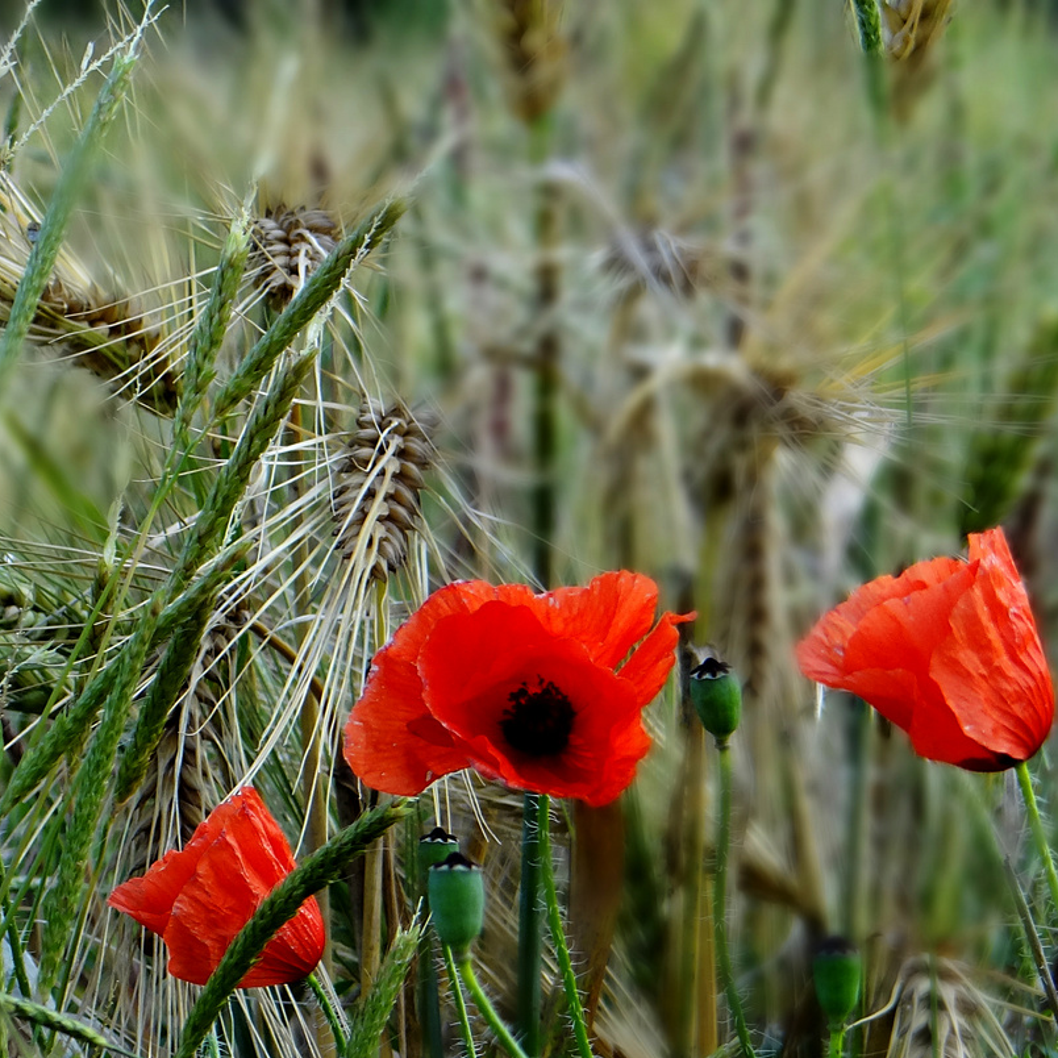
[request] Planning a pinch grasp: is the crumpled red poppy bud petal at (x=944, y=655) narrower than the 9.7 cm finger gap? Reply YES or NO.
[reply] YES.
[request] Could you work out the distance between the poppy flower stem at (x=752, y=1049) and the crumpled red poppy bud petal at (x=944, y=655) in centimetres? Leave out the unit.
[reply] 10.2
